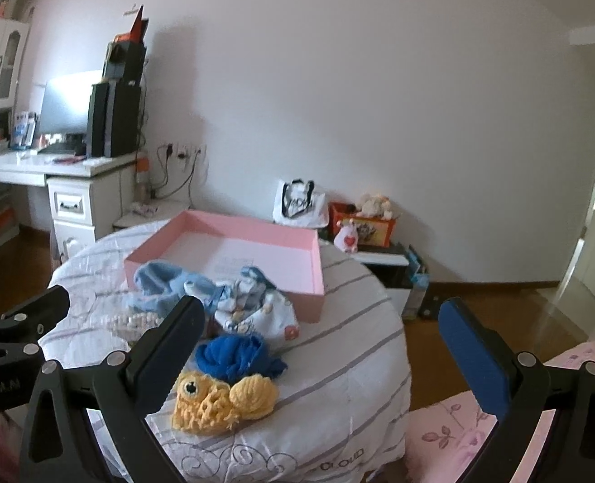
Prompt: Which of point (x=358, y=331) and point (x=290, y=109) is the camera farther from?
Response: point (x=290, y=109)

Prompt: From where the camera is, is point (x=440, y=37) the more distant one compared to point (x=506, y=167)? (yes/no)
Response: no

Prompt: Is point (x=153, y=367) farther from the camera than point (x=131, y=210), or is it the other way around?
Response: point (x=131, y=210)

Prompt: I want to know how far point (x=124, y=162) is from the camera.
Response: 129 cm

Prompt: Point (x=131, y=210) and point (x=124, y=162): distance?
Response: 28 cm

